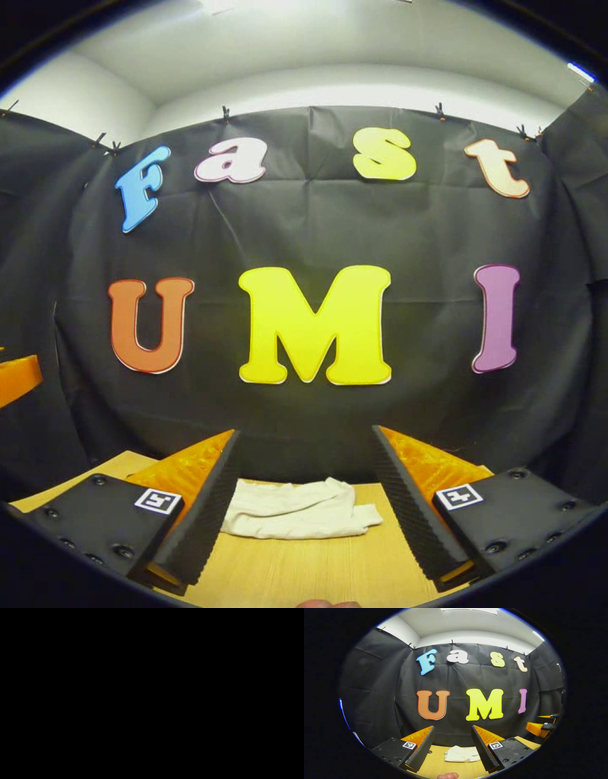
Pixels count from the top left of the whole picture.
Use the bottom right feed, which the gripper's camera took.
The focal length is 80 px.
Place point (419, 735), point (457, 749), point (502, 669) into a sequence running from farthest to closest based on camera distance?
point (502, 669), point (457, 749), point (419, 735)

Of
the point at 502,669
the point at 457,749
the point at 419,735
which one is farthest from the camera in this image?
the point at 502,669

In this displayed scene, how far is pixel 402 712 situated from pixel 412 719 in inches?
4.90

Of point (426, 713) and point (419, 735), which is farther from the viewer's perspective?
point (426, 713)

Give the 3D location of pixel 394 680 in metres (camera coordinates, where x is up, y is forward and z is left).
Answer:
(0.165, 0.585, 0.637)

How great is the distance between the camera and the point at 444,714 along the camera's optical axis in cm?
60.8

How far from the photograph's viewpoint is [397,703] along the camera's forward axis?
1.926 feet

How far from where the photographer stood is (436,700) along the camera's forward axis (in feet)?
2.083

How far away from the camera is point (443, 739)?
0.561m

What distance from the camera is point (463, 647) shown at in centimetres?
72.5

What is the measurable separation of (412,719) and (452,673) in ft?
1.995

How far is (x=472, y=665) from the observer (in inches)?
26.56

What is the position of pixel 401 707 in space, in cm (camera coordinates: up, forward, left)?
(-13.7, 58.6, 51.6)

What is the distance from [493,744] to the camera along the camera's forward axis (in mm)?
60

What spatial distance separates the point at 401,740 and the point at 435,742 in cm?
66.9

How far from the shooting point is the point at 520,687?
0.560 meters

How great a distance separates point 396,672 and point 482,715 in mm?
980

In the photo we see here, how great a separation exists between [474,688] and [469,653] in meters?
0.453

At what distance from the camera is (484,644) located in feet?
2.417

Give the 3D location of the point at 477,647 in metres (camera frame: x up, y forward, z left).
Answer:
(0.637, 0.716, -0.261)

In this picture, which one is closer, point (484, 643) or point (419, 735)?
point (419, 735)

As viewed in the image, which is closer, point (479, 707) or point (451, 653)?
point (479, 707)

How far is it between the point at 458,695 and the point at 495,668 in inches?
19.23
